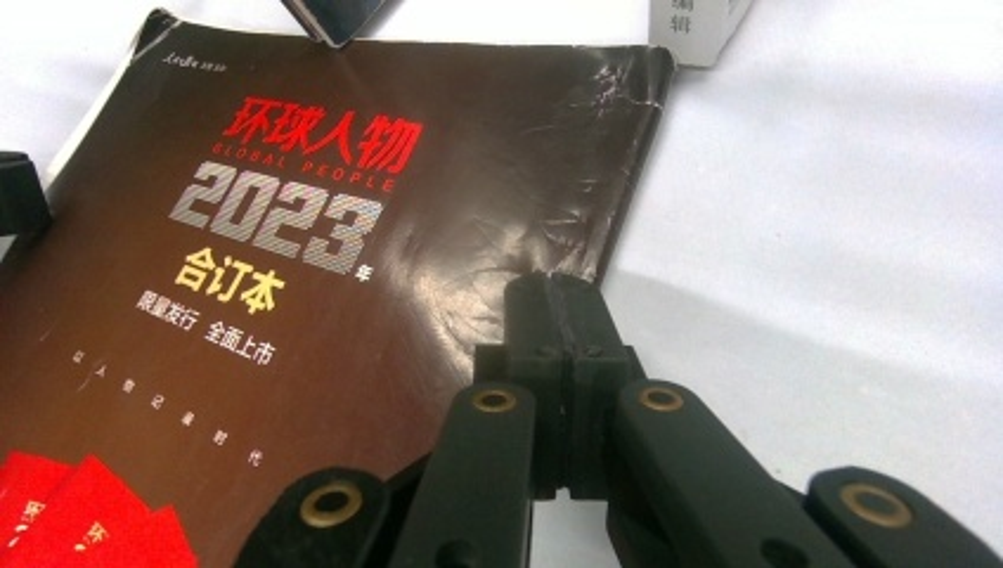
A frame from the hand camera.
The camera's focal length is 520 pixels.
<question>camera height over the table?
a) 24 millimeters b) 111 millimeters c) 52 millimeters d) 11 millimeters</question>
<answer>b</answer>
